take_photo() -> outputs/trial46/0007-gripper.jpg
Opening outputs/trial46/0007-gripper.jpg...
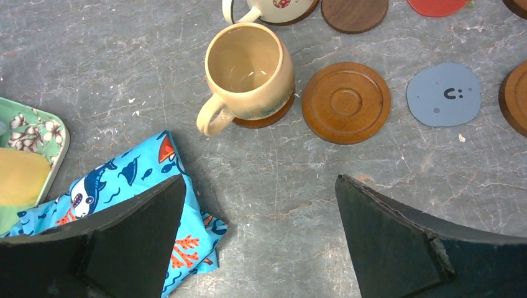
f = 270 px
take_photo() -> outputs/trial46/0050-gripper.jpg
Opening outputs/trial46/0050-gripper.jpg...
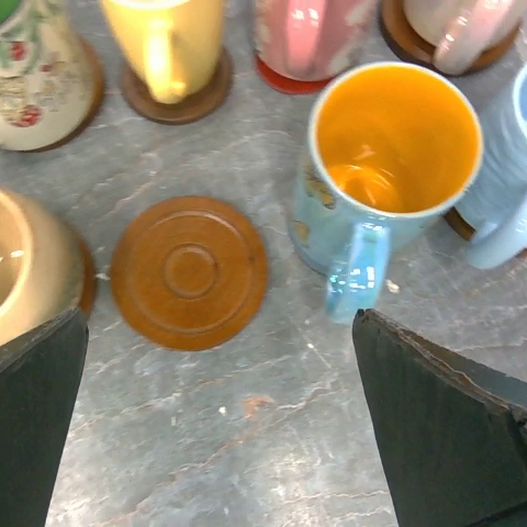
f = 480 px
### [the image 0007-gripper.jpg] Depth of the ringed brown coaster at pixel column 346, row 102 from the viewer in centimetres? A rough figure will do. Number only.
34

